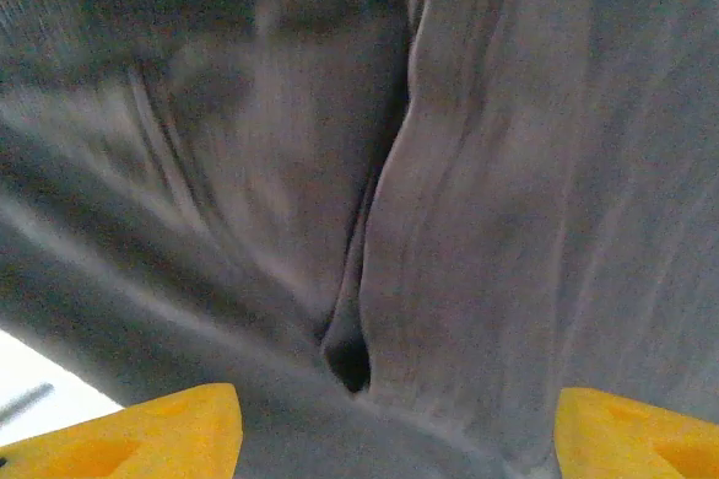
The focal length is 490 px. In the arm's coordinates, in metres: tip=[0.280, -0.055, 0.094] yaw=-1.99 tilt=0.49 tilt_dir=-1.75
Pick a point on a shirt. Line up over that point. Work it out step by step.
Shirt: at (417, 243)
Going straight down, the gripper lands at: (283, 260)
Error right in the picture ≈ 0.051 m
Error up in the picture ≈ -0.002 m
Picture right, in the arm's axes = (cos(yaw), sin(yaw)) = (cos(-1.99), sin(-1.99)) = (-0.407, -0.913)
Picture up, in the arm's axes = (-sin(yaw), cos(yaw)) = (0.913, -0.407)
Move = error right · picture right + error up · picture up = 0.051 · (-0.407, -0.913) + (-0.002) · (0.913, -0.407) = (-0.023, -0.046) m
Target = tip + move = (0.280, -0.055) + (-0.023, -0.046) = (0.257, -0.101) m
Length of the move = √((-0.023)² + (-0.046)²) = 0.051 m
Lined up before moving (within 0.02 m)? 0.051 ≥ 0.02, so no
